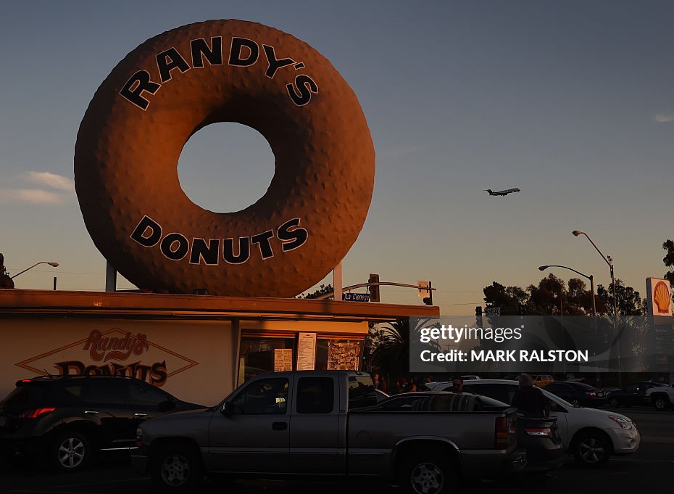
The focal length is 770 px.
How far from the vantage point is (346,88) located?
1983 centimetres

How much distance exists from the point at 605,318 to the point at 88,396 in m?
72.0

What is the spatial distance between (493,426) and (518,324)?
72.2m

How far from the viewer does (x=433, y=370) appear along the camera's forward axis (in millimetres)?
65668

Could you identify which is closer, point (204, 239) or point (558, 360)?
point (204, 239)

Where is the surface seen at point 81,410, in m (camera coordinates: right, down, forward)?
(-4.55, 2.92, 13.65)

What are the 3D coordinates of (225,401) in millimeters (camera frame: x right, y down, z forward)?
(-1578, 2189, 10873)

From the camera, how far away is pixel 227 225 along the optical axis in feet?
60.2

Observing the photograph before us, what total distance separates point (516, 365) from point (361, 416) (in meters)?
71.5

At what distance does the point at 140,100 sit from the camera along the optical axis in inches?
719

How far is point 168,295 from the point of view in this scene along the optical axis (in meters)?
17.1

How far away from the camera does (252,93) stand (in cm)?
1883

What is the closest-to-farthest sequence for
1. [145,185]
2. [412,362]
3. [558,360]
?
1. [145,185]
2. [412,362]
3. [558,360]

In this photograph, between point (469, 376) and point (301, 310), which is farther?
point (469, 376)

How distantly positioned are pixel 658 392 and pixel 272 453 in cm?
3311

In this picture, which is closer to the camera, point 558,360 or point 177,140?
point 177,140

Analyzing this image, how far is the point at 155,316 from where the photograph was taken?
18.2 m

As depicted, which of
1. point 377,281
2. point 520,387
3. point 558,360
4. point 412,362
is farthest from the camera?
point 558,360

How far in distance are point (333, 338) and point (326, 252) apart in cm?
278

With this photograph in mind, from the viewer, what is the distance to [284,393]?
10710 mm

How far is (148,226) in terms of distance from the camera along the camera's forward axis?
18.0m

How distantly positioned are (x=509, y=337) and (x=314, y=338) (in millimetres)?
62837

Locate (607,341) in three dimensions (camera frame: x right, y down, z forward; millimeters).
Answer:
(26802, 9330, 75991)
